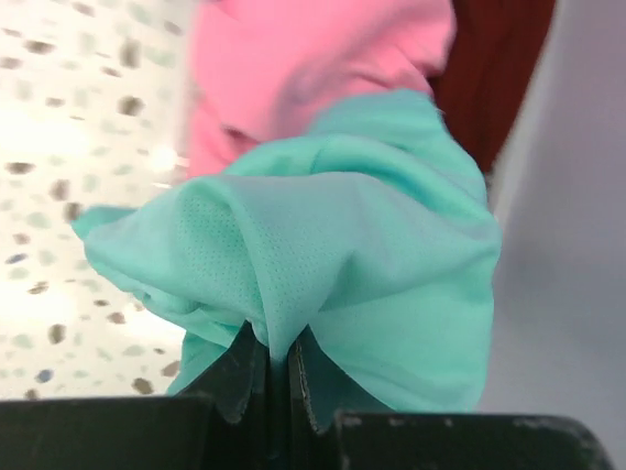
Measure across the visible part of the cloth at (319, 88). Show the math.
Physical size ≈ 15.4 cm
Endpoints: (198, 88), (428, 88)
Size in the image = 428 - 198 = 230 px
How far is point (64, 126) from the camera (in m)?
0.394
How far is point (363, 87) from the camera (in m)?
0.285
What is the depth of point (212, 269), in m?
0.121
